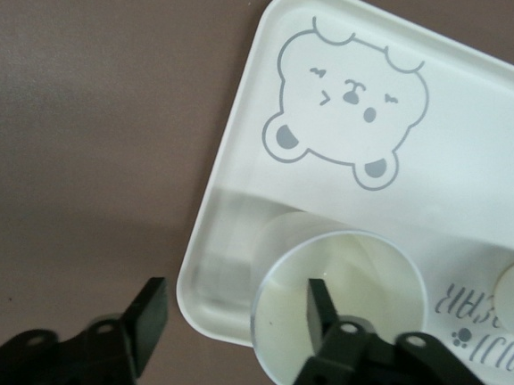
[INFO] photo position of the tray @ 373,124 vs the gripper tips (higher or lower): higher
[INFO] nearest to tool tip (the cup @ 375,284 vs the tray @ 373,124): the cup
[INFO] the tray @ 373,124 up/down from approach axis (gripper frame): 0.089 m up
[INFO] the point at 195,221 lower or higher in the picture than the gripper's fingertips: higher
